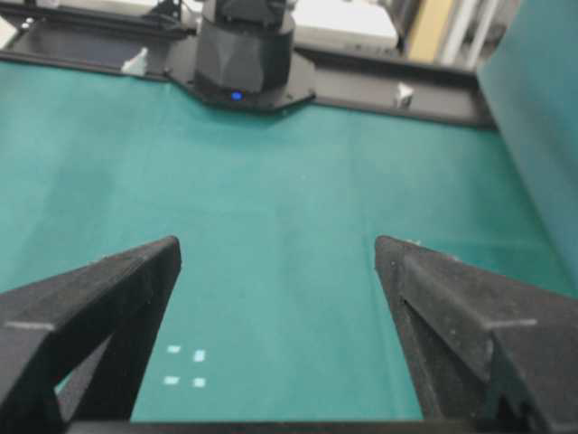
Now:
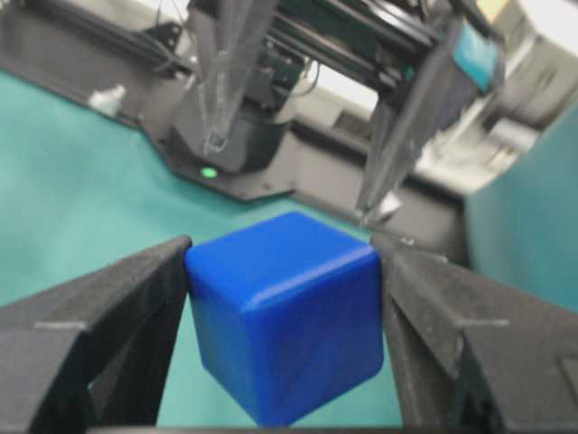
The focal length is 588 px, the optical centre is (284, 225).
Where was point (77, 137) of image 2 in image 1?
[118, 97]
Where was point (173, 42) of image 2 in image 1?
[177, 14]
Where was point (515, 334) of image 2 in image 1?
on the gripper
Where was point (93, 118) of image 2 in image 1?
[128, 82]
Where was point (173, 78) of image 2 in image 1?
[185, 39]
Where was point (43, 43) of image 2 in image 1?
[71, 42]
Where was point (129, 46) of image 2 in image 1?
[141, 28]
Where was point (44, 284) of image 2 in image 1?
[123, 195]
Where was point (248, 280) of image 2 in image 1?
out of view
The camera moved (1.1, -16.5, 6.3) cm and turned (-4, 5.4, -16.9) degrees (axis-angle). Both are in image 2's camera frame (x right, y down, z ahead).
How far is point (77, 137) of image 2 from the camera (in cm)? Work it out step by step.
In image 1: (118, 97)
Lens distortion: small
Corrected for the turn = (118, 97) rotated by (4, -5.4, 16.9) degrees = (106, -4)
Shift in y = -4 − 137 = -141 px
Pixels from centre = -4 − 225 = -229 px
Depth = (focal length × move down − pixels from centre × move ahead) ÷ shift = (588 × (-16.5) − (-229) × 6.3) ÷ (-141) = (-9702 − (-1442.7)) ÷ (-141) = -8259.3 ÷ (-141) = 58.6 cm
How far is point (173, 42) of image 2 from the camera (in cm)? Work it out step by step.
In image 1: (177, 14)
Lens distortion: small
Corrected for the turn = (177, 14) rotated by (4, -5.4, 16.9) degrees = (191, -69)
Shift in y = -69 − 42 = -111 px
Pixels from centre = -69 − 225 = -294 px
Depth = (focal length × move down − pixels from centre × move ahead) ÷ shift = (588 × (-16.5) − (-294) × 6.3) ÷ (-111) = (-9702 − (-1852.2)) ÷ (-111) = -7849.8 ÷ (-111) = 70.7 cm
